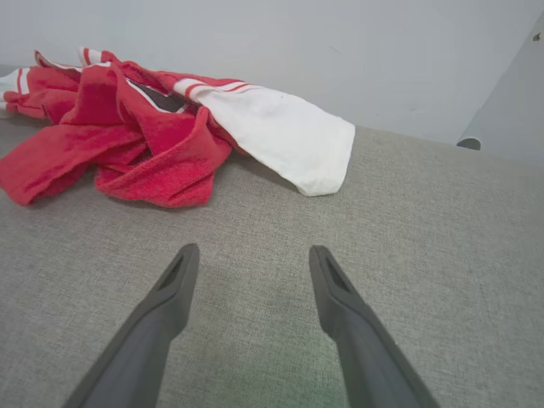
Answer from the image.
As the crow flies, the garment at (131, 136) to the pale wall at (284, 39) is 36 centimeters.
The depth of the garment at (131, 136) is 19 centimeters.
The z-distance from the camera to the spot at pixel (258, 95) is 22 centimeters.
Out of the pale wall at (284, 39) and the spot at pixel (459, 388), closest to the camera is the spot at pixel (459, 388).
The camera is separated from the spot at pixel (502, 135) by 52 centimeters.
Of the two, the spot at pixel (535, 47) and the spot at pixel (175, 237), the one nearest the camera is the spot at pixel (175, 237).
From the viewpoint of this photo, the spot at pixel (360, 194) is 24 centimeters away.
The spot at pixel (160, 22) has a depth from the camera of 46 centimeters.
